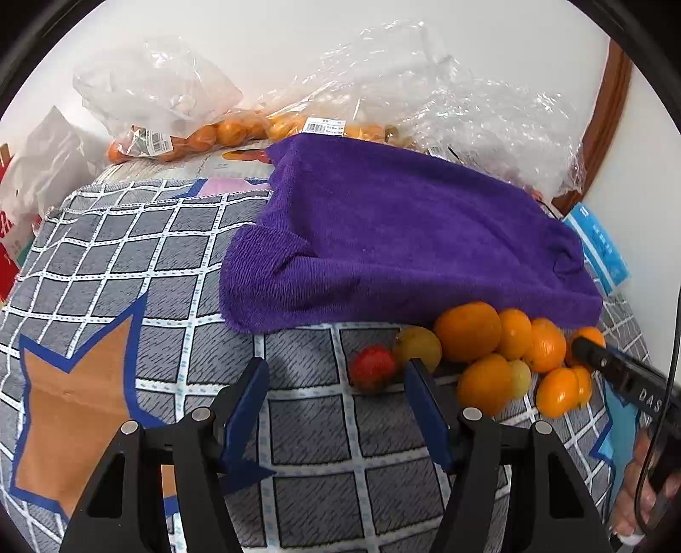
1. What depth would a depth sensor at the camera report for the purple towel at column 404, row 243, in mm? Digits only.
199
2. How far would I have to move to get from the checked cloth at column 128, row 264 to the purple towel at column 404, row 243 in a straight line, in mm? Digits only.
213
3. please estimate depth for the checked cloth at column 128, row 264
Give it in mm. Digits only.
145
4. Compared with point column 271, row 210, is the small red fruit at column 373, row 368 farther from the camera? (Y/N)
N
5. Order point column 252, row 110 and point column 374, row 337 by distance to the camera: which is closest?
point column 374, row 337
6. I want to know how far point column 357, row 278 is from the camera. Give it in mm. Digits only.
125
